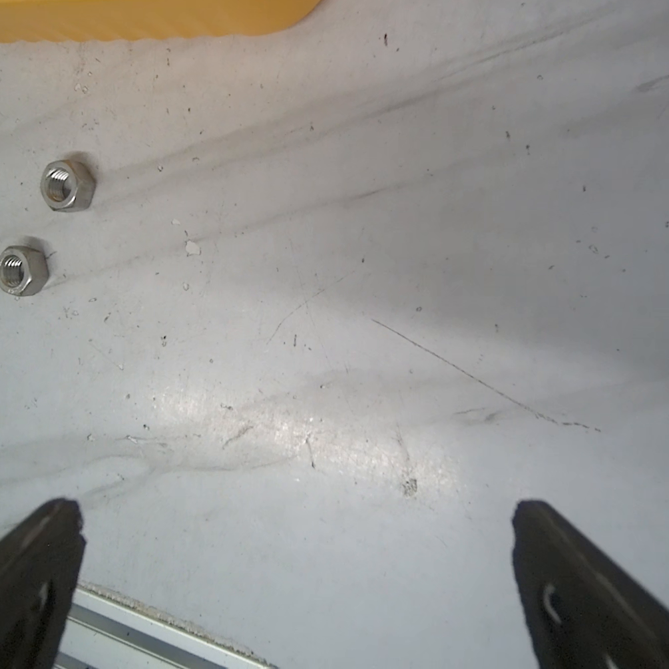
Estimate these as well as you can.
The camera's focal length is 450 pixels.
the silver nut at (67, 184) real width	1 in.
